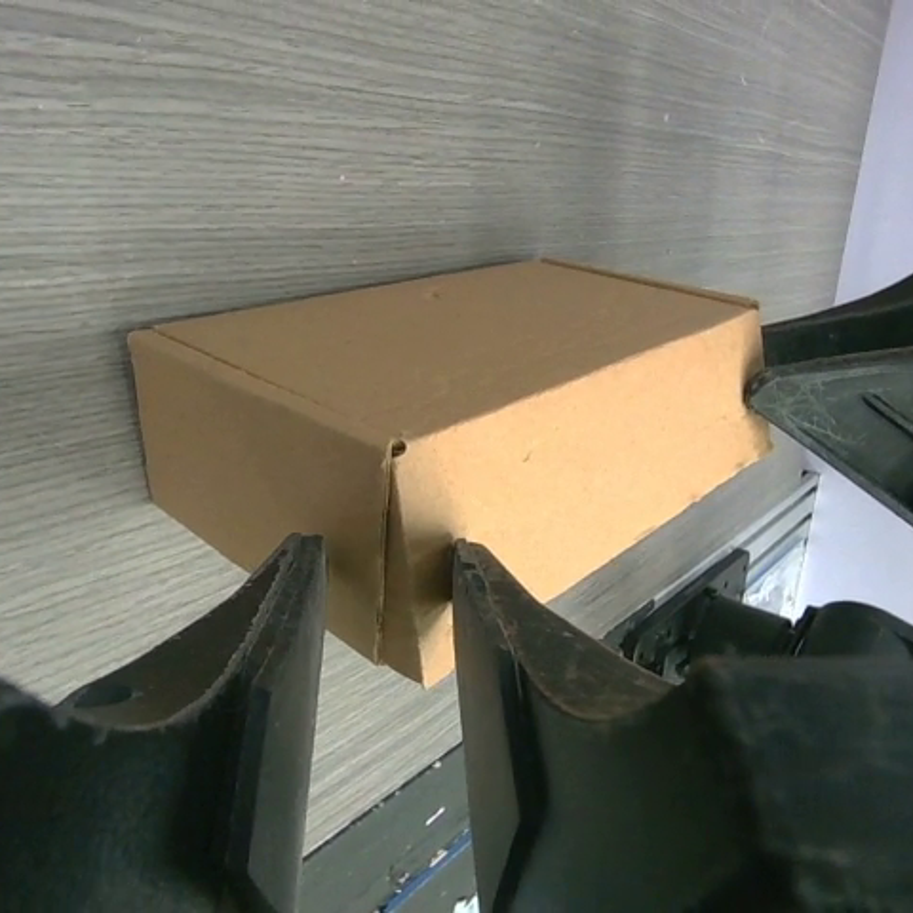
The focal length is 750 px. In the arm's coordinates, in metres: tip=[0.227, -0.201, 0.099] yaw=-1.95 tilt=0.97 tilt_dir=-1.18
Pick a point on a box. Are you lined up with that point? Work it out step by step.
Box: pixel (539, 409)
Going straight down, the gripper lands at: (386, 552)
Gap right in the image ≈ 0.035 m
Gap up in the image ≈ 0.026 m
Image right, in the arm's axes = (cos(yaw), sin(yaw)) = (cos(-1.95), sin(-1.95)) = (-0.370, -0.929)
Image up, in the arm's axes = (-sin(yaw), cos(yaw)) = (0.929, -0.370)
Move = gap right × image right + gap up × image up = 0.035 × (-0.370, -0.929) + 0.026 × (0.929, -0.370) = (0.011, -0.042) m
New position = tip + move = (0.227, -0.201) + (0.011, -0.042) = (0.238, -0.243) m
Distance to move = √(0.011² + (-0.042)²) = 0.043 m
Lined up (within 0.02 m)? 0.043 ≥ 0.02, so no
